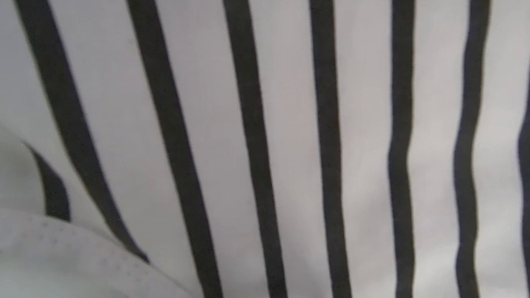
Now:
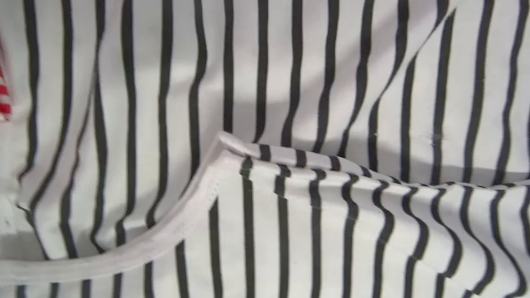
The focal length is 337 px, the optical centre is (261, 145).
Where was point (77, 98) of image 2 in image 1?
out of view
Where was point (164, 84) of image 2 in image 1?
out of view
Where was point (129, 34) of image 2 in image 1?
out of view
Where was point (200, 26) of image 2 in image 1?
out of view
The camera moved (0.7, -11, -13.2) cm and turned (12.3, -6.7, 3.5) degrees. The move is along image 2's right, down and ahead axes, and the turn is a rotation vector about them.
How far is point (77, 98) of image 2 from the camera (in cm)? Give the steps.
Match in image 1: out of view, so can't triangulate
Estimated depth ≈ 18.6 cm
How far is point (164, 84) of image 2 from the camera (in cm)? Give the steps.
Match in image 1: out of view, so can't triangulate
Estimated depth ≈ 18.6 cm
